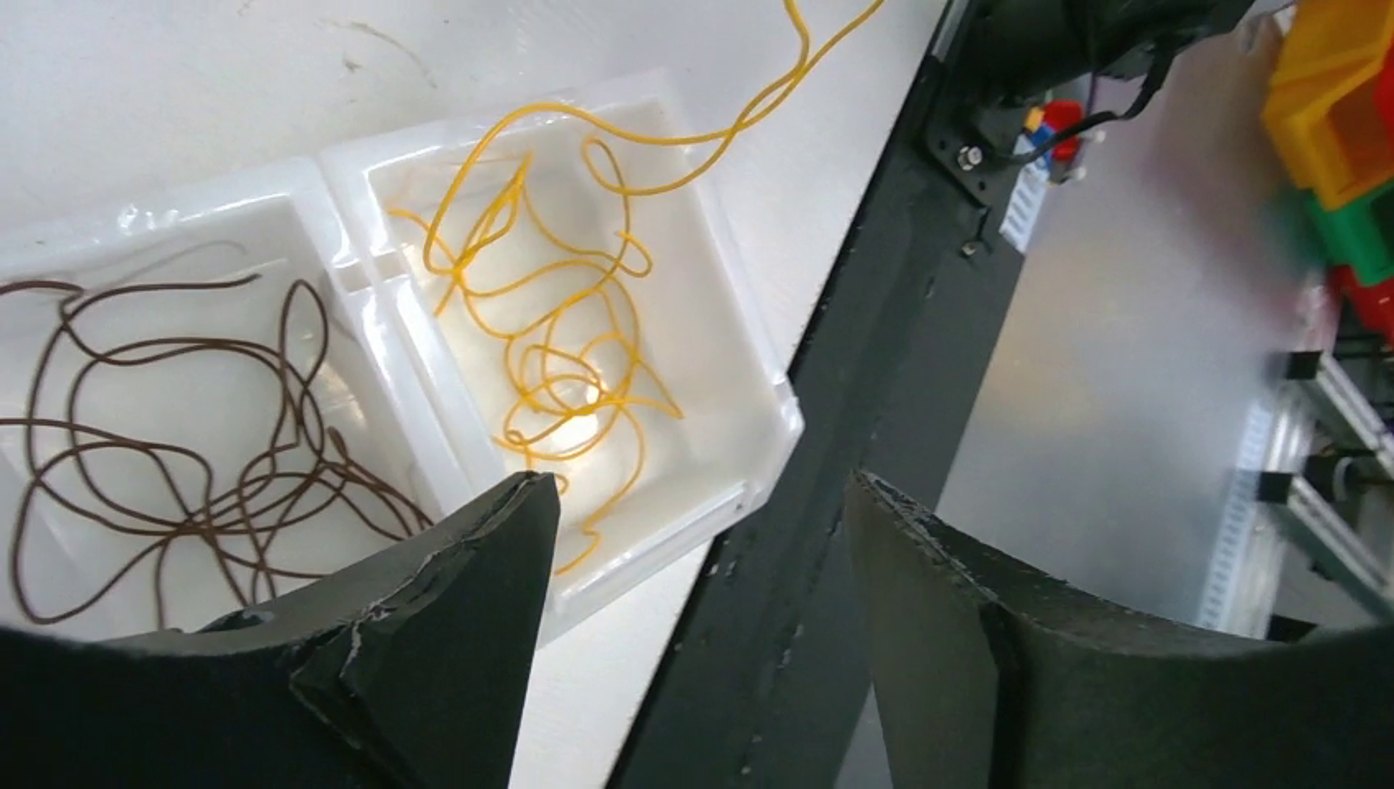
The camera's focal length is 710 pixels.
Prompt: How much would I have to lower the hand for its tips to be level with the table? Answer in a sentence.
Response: The drop is 16.8 cm.

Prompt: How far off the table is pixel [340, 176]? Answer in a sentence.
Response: It's 8.0 cm up.

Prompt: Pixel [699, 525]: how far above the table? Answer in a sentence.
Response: It's 4.3 cm up.

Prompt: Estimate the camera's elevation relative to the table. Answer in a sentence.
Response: The camera is at 29.8 cm.

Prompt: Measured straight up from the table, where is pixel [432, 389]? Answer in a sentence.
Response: Its height is 8.1 cm.

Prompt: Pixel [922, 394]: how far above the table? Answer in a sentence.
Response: It's 0.0 cm up.

